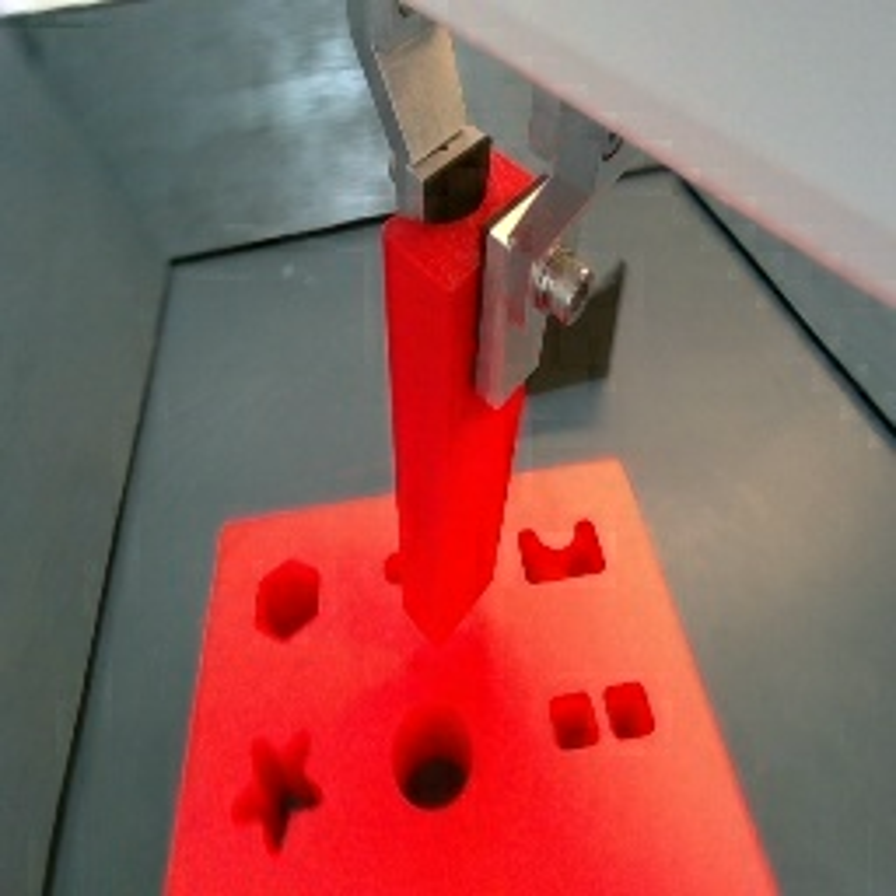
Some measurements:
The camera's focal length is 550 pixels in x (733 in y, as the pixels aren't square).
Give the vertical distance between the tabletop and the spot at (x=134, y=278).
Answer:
2.4 cm
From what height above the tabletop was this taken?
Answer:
28.5 cm
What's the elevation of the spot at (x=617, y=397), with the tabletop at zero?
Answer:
0.0 cm
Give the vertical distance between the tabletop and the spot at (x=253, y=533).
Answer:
5.0 cm
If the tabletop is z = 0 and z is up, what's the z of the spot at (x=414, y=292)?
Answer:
21.3 cm
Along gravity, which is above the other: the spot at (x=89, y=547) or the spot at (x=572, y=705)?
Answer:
The spot at (x=572, y=705)
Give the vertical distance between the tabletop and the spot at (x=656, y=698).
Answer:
4.9 cm
